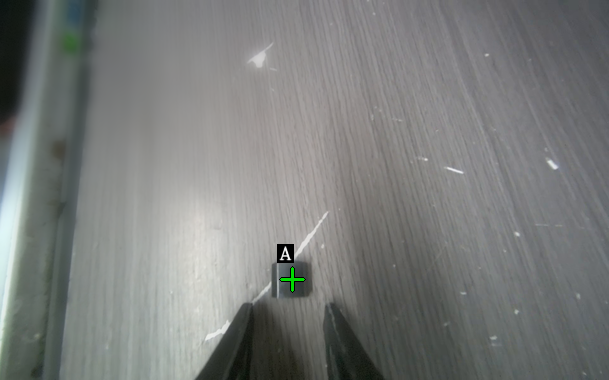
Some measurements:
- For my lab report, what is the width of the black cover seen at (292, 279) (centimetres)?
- 1.9 cm
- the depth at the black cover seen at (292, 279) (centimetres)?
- 9.6 cm
